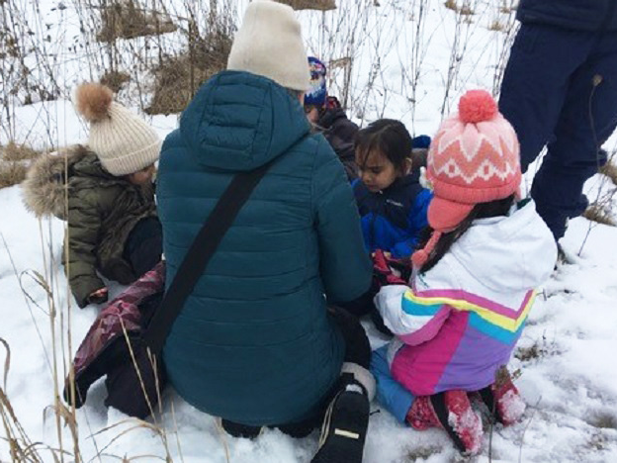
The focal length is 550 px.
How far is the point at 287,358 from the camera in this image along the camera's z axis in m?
1.61

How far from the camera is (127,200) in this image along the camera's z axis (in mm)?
2491

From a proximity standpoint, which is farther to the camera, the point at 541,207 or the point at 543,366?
the point at 541,207

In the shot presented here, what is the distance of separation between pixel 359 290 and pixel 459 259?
1.04 feet

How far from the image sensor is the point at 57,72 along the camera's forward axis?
13.1 ft

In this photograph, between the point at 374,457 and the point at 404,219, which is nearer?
the point at 374,457

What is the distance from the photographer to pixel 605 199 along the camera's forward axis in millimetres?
3035

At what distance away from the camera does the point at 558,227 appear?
100 inches

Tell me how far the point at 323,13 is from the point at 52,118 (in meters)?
2.04

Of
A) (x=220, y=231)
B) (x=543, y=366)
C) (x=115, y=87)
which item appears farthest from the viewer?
(x=115, y=87)

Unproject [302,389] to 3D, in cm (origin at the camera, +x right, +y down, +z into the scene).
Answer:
(-2, 48, 168)

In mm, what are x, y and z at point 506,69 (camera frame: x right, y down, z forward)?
(794, -652, 2279)

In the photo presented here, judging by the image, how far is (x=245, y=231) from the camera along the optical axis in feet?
4.81

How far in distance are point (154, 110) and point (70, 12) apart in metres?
2.39

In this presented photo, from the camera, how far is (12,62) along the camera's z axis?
12.0 feet

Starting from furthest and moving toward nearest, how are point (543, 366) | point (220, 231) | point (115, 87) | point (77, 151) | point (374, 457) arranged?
point (115, 87) > point (77, 151) > point (543, 366) > point (374, 457) > point (220, 231)

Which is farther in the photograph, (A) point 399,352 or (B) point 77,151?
(B) point 77,151

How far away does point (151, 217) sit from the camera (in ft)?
8.13

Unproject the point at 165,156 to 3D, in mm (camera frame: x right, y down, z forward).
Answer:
(-414, -216, 1554)

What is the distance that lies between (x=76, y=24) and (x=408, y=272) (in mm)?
4210

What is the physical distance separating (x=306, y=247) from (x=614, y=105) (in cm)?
150

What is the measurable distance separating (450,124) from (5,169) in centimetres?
262

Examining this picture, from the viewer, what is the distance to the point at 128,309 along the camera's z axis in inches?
75.7
